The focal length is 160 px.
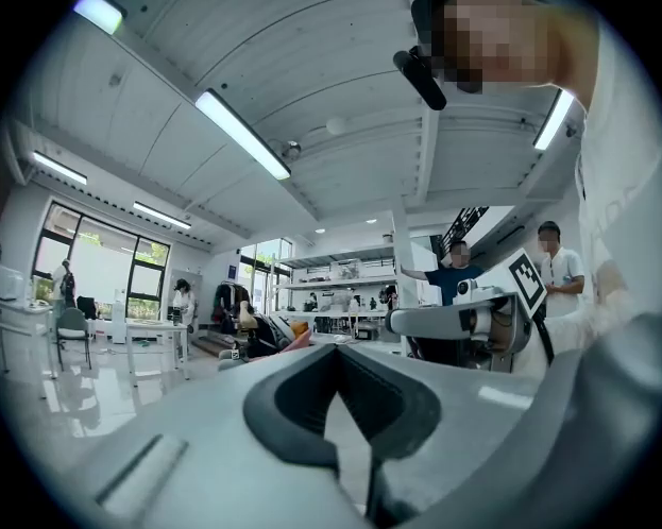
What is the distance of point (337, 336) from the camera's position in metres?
2.416

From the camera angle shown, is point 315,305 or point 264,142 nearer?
point 264,142

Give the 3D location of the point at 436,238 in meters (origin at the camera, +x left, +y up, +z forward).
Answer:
(-5.396, 1.357, 7.306)

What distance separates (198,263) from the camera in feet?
13.062

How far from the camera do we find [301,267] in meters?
3.104

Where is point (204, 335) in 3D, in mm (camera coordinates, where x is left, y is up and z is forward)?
(3660, -2024, 3759)

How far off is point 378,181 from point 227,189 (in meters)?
2.440

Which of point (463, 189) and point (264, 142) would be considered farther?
point (463, 189)

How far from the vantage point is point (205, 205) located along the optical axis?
259.7 cm

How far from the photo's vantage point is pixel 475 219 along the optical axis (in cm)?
390.4

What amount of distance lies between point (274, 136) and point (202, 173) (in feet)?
4.314

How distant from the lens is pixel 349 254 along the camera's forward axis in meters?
2.358

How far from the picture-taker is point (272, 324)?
1.603 metres

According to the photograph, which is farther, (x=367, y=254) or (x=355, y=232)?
(x=355, y=232)

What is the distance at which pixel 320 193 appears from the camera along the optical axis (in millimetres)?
2574

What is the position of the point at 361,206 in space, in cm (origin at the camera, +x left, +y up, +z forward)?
(-56.0, 106.6, 281.9)

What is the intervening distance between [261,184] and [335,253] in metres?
1.580

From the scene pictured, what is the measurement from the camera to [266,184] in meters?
2.272

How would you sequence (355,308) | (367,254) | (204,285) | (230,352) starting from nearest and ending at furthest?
(230,352)
(355,308)
(367,254)
(204,285)

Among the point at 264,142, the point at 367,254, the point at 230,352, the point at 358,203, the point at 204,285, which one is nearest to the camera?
the point at 264,142

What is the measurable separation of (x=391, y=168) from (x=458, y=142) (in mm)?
957

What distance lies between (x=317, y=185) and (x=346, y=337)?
2.386 m

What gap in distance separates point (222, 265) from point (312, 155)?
4685 mm
